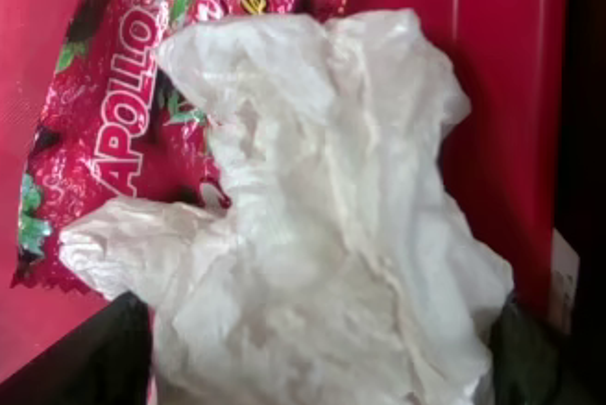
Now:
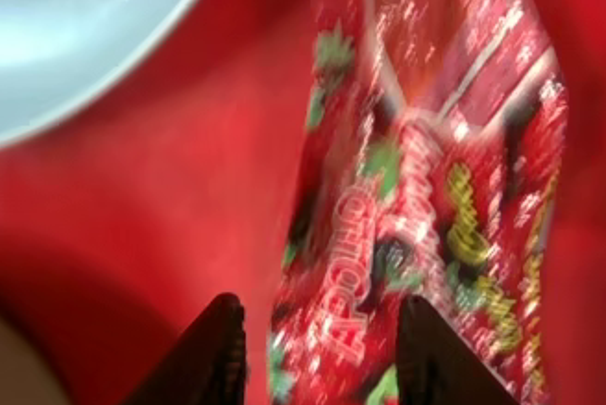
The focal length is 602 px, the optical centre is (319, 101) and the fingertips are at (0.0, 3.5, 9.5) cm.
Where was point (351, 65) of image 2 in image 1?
out of view
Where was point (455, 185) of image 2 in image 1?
[248, 0]
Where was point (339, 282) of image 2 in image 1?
[113, 118]
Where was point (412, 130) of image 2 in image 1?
out of view
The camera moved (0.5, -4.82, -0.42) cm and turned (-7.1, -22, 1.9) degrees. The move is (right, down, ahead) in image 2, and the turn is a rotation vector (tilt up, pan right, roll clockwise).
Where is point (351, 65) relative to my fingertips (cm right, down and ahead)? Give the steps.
In image 1: out of view, so can't triangulate
Depth ≈ 10.5 cm
Right of the camera = (x - centre x) · depth / focal length = (351 - 319) · 10.5 / 602 = 0.6 cm
Down from the camera = (y - centre y) · depth / focal length = (65 - 101) · 10.5 / 602 = -0.6 cm
From the fingertips = (right, down, depth) - fingertips = (0.6, -0.6, 10.5) - (0.0, 3.5, 9.5) = (0.6, -4.1, 1.0) cm
Between the fingers? no
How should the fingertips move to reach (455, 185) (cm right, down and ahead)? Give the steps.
In image 1: (248, 0)
Lens distortion: small
With the camera's turn undone = (248, 0) rotated by (7.1, 22, -1.9) degrees = (480, -85)
Shift in y = -85 - 185 = -270 px
Pixels from centre = -85 - 101 = -186 px
Depth = (focal length · move down - pixels from centre · move ahead) / shift = (602 · (-4.82) - (-186) · (-0.42)) / (-270) = (-2901.64 - 78.12) / (-270) = -2979.76 / (-270) = 11.0 cm
Right of the camera = (x - centre x) · depth / focal length = (455 - 319) · 11.0 / 602 = 2.5 cm
Down from the camera = (y - centre y) · depth / focal length = (185 - 101) · 11.0 / 602 = 1.5 cm
From the fingertips = (right, down, depth) - fingertips = (2.5, 1.5, 11.0) - (0.0, 3.5, 9.5) = (2.5, -2.0, 1.5) cm
Between the fingers? no
